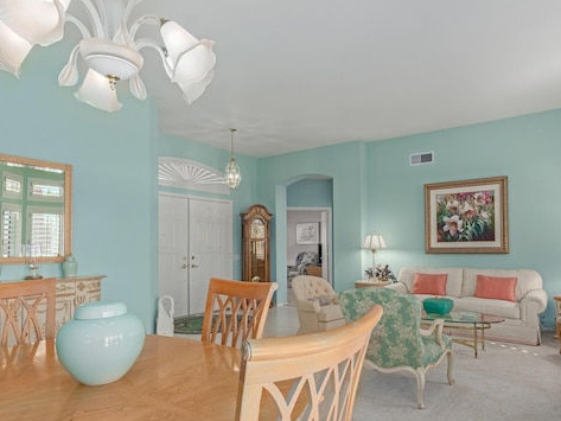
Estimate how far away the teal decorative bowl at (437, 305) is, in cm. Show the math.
Endpoints: (422, 306), (453, 306)
Real span ≈ 32.1 cm
Span in the image = 453 − 422 = 31 px
Focal length ≈ 380 px
Depth = focal length × real span ÷ span in the image = 380 × 32.1 ÷ 31 = 393.5 cm
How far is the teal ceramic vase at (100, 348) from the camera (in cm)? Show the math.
Endpoints: (55, 343), (144, 343)
Real span ≈ 27.8 cm
Span in the image = 144 − 55 = 89 px
Depth = focal length × real span ÷ span in the image = 380 × 27.8 ÷ 89 = 118.7 cm
